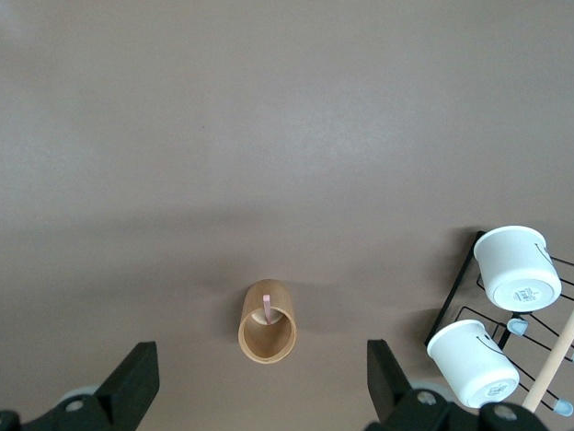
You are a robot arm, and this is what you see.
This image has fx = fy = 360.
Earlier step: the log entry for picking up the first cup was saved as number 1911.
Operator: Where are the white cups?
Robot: On a black wire rack
Operator: Is the distance from the camera to the spot at (x=59, y=264) greater than the distance to the point at (x=266, y=304)? Yes or no?
Robot: Yes
Operator: I need to know if the spot at (x=207, y=328) is closer than 31cm to the camera. Yes or no?
Robot: No
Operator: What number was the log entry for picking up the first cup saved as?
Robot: Number 1911
Operator: How far is the point at (x=266, y=304) to the brown wooden cup at (x=267, y=323) (centimetres)? Answer in a sentence.
Robot: The distance is about 12.6cm.
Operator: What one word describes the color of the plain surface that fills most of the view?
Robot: Gray
Operator: What's the distance to the brown wooden cup at (x=267, y=323) from the camera position (centimetres)? Tell me briefly.
Robot: Roughly 59.2cm from the viewpoint.
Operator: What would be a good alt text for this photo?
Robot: A gripper's view of a tan cylindrical cup on a plain surface, with two white cups on a black rack at the right.
